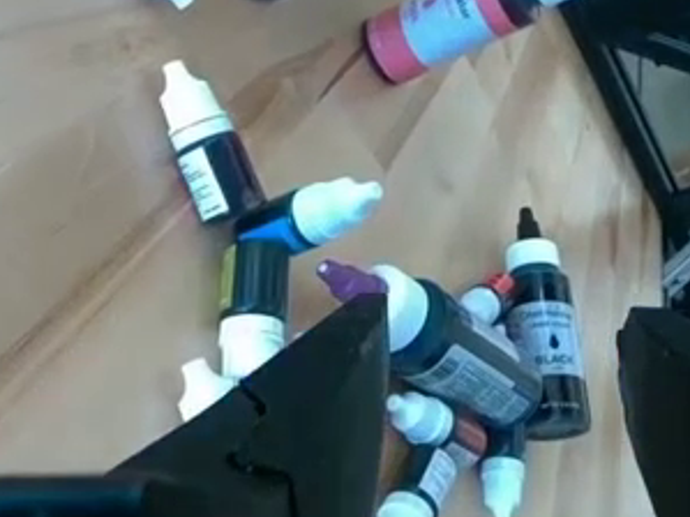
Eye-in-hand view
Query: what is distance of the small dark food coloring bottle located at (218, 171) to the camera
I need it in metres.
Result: 0.178 m.
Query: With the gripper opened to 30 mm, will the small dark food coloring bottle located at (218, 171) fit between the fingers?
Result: Yes.
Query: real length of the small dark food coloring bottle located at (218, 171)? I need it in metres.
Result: 0.041 m.
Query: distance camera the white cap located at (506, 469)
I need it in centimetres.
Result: 24.7 cm.
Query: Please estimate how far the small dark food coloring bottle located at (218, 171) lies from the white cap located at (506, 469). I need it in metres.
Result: 0.140 m.
